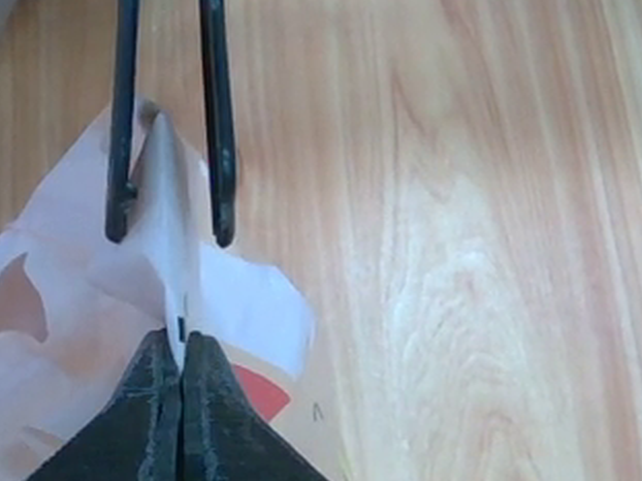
measured depth of the desk at pixel (x=576, y=159): 0.34 m.
the point at (x=157, y=455)/the point at (x=418, y=397) closer to camera: The point at (x=157, y=455).
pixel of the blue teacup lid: Not in view.
